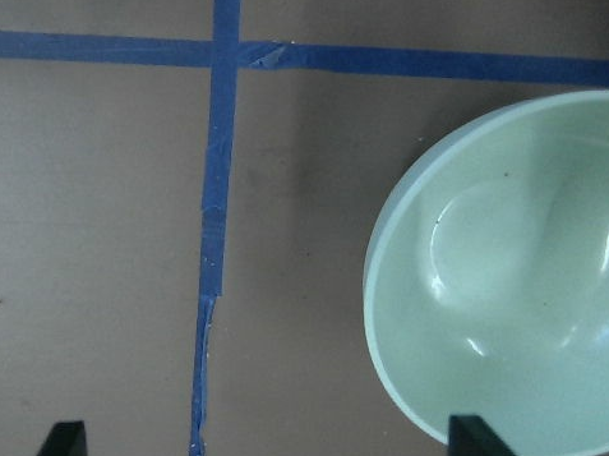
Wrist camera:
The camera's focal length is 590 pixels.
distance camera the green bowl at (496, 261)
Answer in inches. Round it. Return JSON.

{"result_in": 10}

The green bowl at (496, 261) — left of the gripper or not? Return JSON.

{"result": false}

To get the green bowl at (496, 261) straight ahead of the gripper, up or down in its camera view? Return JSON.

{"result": "up"}

